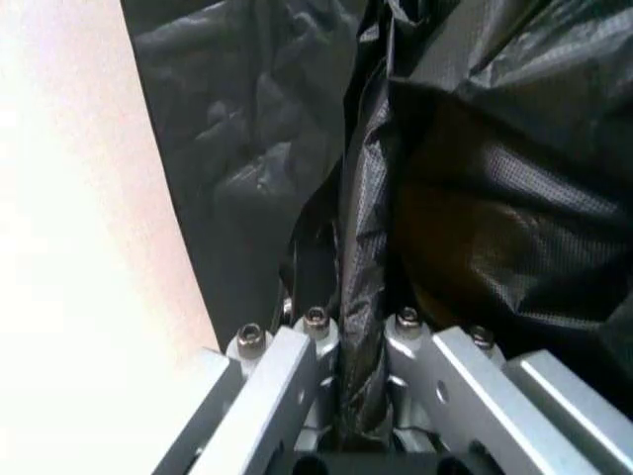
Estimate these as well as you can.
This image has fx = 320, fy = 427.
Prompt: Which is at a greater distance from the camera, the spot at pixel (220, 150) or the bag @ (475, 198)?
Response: the spot at pixel (220, 150)

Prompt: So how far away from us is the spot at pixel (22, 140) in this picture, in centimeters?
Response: about 21.0 cm

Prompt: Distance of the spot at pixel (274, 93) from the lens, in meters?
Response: about 0.271 m

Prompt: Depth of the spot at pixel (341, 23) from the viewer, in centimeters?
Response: about 27.8 cm

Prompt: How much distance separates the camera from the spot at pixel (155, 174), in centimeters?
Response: about 25.0 cm

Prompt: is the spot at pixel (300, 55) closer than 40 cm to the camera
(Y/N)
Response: Y

